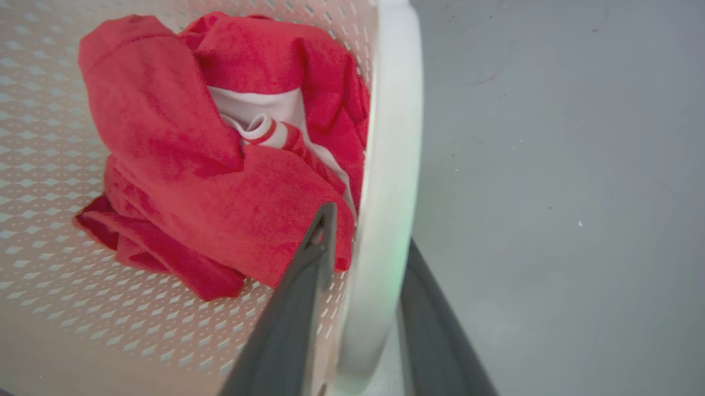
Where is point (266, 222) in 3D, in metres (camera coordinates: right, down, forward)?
(-0.046, 0.015, 0.154)

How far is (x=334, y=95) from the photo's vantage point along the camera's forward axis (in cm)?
18.8

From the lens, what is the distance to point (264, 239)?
155mm

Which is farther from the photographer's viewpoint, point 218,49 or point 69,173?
point 69,173

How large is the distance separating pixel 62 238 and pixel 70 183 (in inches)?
1.95

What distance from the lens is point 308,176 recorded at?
0.162 metres

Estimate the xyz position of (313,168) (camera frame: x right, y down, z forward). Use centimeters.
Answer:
(-2.3, -1.7, 17.4)

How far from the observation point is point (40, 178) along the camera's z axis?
0.216 metres

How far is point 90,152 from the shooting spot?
242 millimetres

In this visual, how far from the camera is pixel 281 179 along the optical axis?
6.16 inches

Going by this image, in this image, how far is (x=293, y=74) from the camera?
172 millimetres

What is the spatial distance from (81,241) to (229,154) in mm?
182

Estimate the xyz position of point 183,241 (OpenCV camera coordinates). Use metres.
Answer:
(-0.122, 0.034, 0.200)

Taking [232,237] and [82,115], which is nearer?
[232,237]

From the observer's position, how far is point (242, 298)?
0.207 m

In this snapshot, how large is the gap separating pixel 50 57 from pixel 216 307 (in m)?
0.242

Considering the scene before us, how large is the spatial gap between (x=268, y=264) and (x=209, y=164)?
67 mm

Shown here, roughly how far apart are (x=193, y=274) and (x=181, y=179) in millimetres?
88

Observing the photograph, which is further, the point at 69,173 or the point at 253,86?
the point at 69,173

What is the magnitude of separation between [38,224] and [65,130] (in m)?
0.082

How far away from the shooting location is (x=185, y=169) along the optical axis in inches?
5.97
